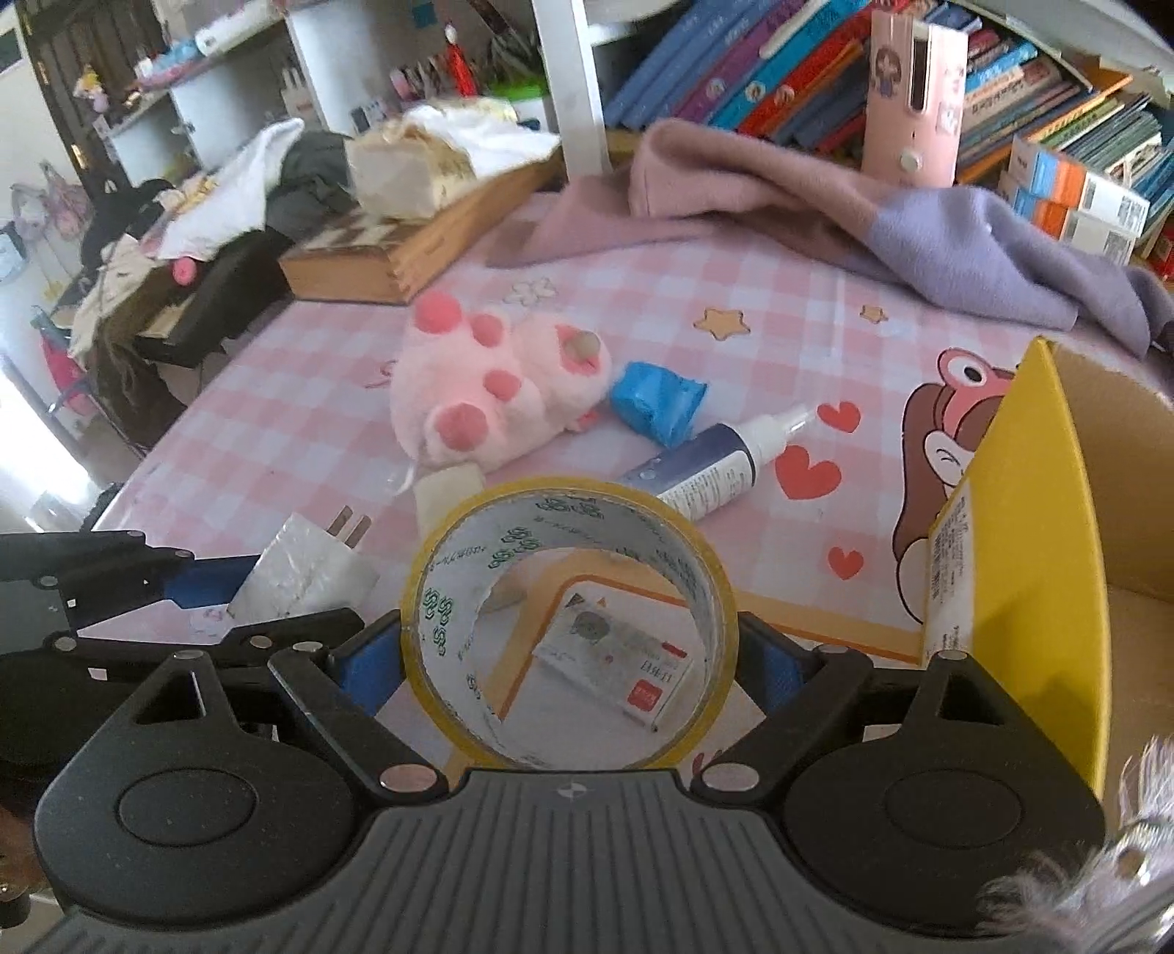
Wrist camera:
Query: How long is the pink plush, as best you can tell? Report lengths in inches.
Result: Roughly 3.9 inches.
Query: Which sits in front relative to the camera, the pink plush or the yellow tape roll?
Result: The yellow tape roll.
